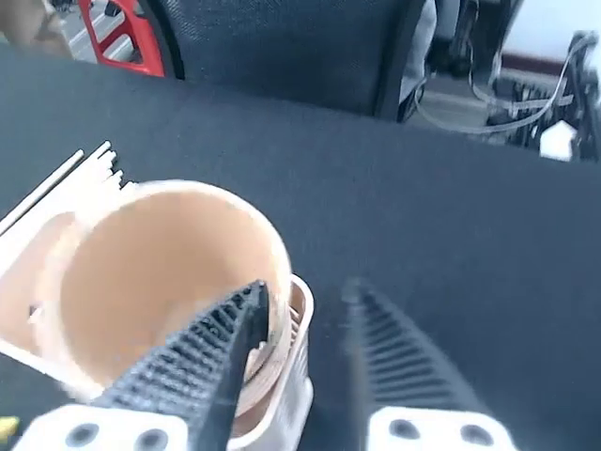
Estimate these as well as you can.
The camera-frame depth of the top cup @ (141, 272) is 0.18 m.
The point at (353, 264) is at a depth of 0.37 m.
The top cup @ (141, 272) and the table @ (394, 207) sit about 0.28 m from each other.
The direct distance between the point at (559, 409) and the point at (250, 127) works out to 0.37 m.
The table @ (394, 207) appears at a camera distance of 0.40 m.
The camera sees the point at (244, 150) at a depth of 0.45 m.
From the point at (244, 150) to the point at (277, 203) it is 0.08 m.
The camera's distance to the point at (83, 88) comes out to 0.52 m.
